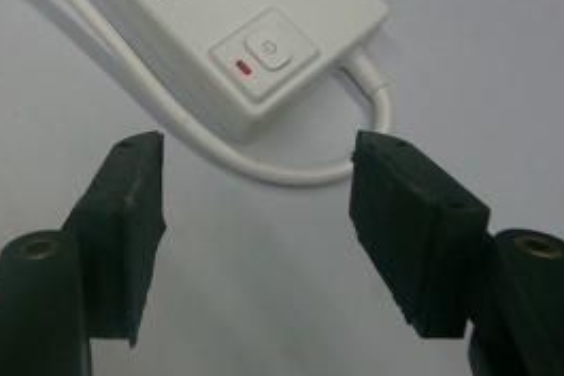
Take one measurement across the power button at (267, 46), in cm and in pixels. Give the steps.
True size ≈ 1.9 cm
Edges: (253, 32), (286, 65)
Size in the image = √((286 − 253)² + (65 − 32)²) = 47 px
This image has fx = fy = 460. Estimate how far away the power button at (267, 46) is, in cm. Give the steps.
Distance = focal length × true size / size in the image = 460 × 1.9 / 47 = 18.6 cm
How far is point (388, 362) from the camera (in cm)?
16.9
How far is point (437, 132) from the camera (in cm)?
20.8
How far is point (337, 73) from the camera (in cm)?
21.3
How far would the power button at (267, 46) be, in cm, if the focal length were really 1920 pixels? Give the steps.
Distance = focal length × true size / size in the image = 1920 × 1.9 / 47 = 77.6 cm
